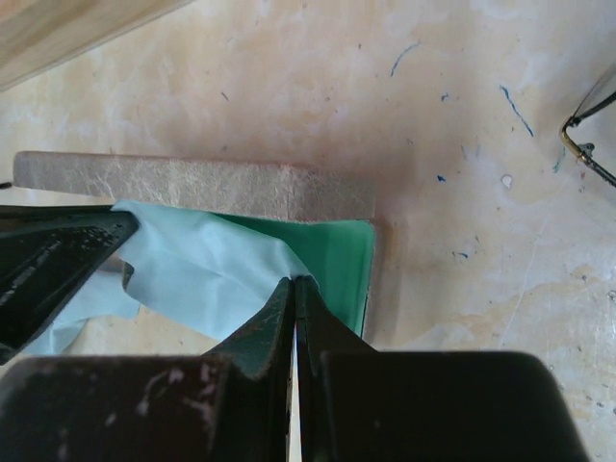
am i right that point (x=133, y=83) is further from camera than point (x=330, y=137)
Yes
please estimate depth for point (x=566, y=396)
Approximately 14.4cm
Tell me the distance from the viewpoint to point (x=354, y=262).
Approximately 17.5cm
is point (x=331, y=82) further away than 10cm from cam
Yes
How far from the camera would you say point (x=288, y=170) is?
Approximately 10.5cm
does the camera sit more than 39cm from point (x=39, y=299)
No
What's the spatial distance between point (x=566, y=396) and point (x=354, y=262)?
Approximately 9.8cm
